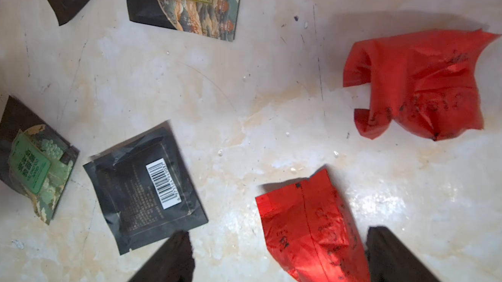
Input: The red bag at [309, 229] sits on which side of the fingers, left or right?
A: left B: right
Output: B
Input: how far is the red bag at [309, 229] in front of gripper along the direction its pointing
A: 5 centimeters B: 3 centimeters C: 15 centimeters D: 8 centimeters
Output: A
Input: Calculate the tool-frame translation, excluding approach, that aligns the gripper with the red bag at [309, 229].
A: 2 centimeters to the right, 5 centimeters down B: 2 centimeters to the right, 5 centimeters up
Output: A
